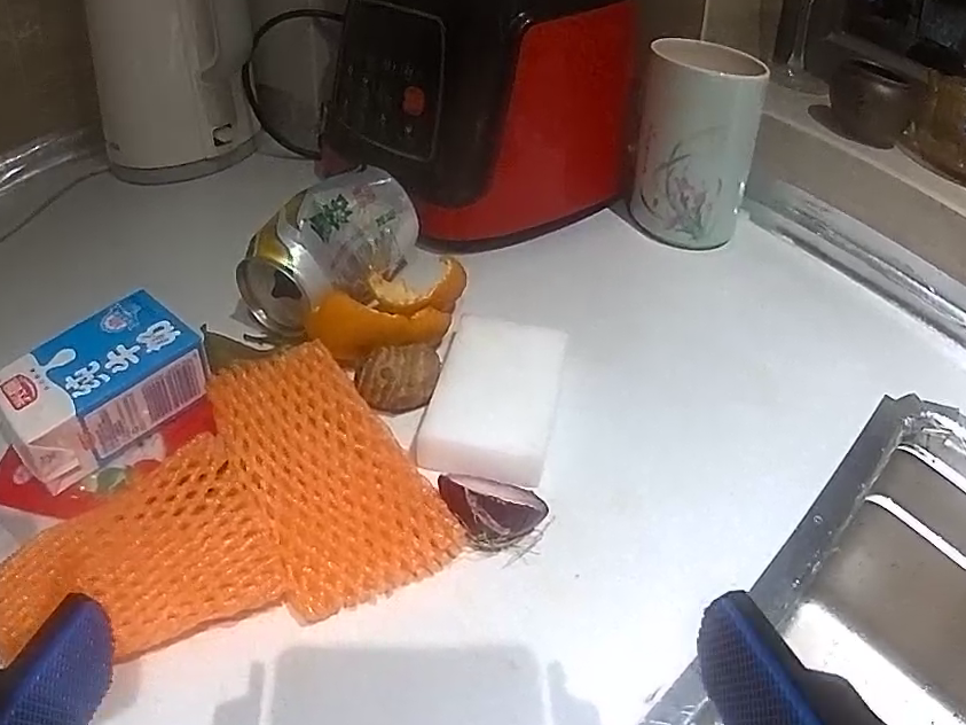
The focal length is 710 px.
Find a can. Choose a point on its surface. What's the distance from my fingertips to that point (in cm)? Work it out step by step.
Where the fingertips would meet: pixel (407, 595), depth ≈ 12.9 cm
Can: pixel (351, 227), depth ≈ 40.6 cm
Ahead = object depth - fingertip depth = 40.6 - 12.9 = 27.7 cm
Right of the fingertips ≈ -3.1 cm
Down from the fingertips ≈ -13.8 cm
Straight-line distance = sqrt(ahead^2 + right^2 + down^2) = sqrt(27.7^2 + (-3.1)^2 + (-13.8)^2) = 31.1 cm
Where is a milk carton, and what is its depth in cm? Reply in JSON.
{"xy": [122, 373], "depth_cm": 33.2}
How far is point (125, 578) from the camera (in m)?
0.267
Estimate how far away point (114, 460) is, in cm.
34.6
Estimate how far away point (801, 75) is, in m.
0.532
